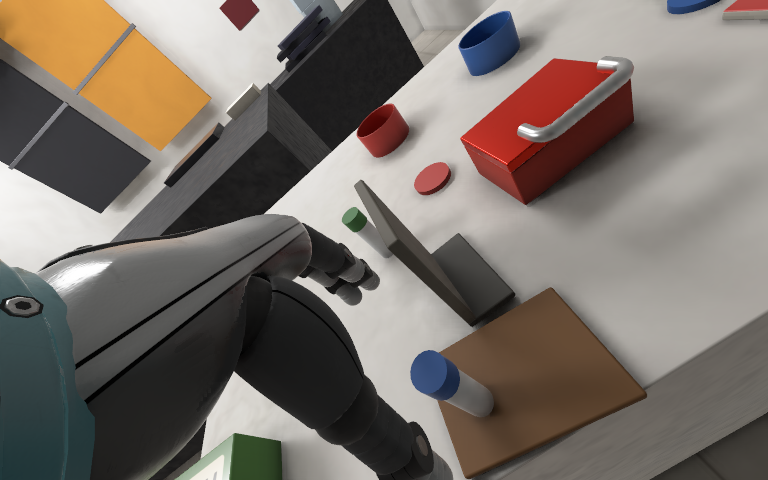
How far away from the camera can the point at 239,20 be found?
6.031 feet

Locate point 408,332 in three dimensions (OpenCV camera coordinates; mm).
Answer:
(26, 97, 313)

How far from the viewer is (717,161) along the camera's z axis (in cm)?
23.3

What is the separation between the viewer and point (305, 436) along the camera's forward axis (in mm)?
315

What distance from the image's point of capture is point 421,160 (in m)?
0.48

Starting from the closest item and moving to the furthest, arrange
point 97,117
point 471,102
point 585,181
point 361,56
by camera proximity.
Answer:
point 585,181
point 471,102
point 361,56
point 97,117

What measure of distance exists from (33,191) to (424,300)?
459.4 centimetres

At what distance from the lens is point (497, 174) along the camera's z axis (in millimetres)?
321

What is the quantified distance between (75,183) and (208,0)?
87.83 inches

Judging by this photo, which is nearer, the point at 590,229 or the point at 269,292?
the point at 269,292

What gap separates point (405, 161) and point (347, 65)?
1881mm

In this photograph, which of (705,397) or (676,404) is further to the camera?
(705,397)

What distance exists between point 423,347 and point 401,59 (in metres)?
2.30

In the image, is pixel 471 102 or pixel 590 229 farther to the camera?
pixel 471 102

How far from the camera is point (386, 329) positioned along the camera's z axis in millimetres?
332

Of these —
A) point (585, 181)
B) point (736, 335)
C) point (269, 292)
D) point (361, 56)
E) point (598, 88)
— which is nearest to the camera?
point (269, 292)

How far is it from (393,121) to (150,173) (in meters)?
3.82

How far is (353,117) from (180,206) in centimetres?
157.7

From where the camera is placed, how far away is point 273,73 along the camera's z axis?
3126 millimetres

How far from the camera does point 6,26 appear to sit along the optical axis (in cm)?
231.5

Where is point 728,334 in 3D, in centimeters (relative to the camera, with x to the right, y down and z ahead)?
(20.6, 5.7, 17.9)

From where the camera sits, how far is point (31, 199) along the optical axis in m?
3.10

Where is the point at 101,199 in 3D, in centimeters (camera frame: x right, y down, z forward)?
(-299.2, -42.9, 315.8)
